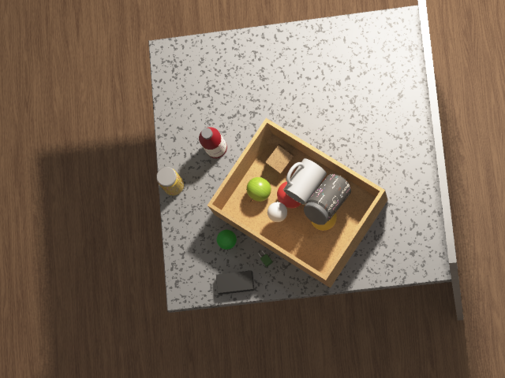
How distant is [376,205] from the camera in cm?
428.2

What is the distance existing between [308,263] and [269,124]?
410 millimetres

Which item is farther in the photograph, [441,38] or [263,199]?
[441,38]

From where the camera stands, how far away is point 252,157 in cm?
443.2

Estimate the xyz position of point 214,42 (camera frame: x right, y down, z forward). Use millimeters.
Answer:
(-113, -434, 4578)

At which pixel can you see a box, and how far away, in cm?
(279, 158), 439.9 cm

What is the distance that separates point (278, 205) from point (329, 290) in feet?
0.915

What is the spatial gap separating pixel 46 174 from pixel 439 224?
1539 mm

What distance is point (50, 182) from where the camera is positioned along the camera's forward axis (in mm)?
5251

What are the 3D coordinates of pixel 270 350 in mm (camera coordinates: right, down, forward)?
(57, 522, 4998)

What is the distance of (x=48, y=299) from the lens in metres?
5.152

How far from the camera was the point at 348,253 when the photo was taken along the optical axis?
430.7 cm

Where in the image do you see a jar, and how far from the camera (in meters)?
[170,181], 4.376 meters

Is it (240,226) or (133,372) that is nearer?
(240,226)

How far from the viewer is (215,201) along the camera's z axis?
14.283ft

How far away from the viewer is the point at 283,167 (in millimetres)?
4402

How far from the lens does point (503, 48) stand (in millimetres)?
5123

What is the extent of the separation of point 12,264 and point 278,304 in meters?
0.918

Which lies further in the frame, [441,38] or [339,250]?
[441,38]
